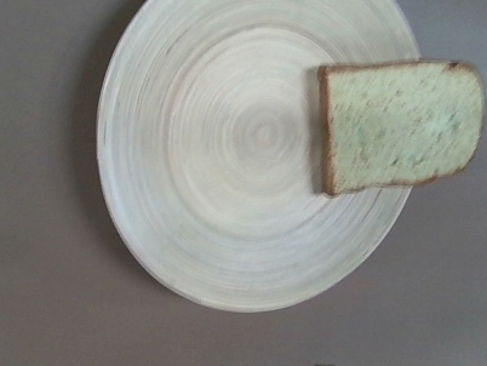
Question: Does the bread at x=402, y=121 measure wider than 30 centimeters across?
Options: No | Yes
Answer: No

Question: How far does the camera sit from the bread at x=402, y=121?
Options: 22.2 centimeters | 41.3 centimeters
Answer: 41.3 centimeters

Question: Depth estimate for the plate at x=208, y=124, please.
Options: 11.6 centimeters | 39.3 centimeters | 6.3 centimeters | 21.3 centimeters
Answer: 39.3 centimeters

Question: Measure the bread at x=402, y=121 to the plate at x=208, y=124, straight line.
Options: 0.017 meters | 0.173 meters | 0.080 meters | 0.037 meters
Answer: 0.173 meters

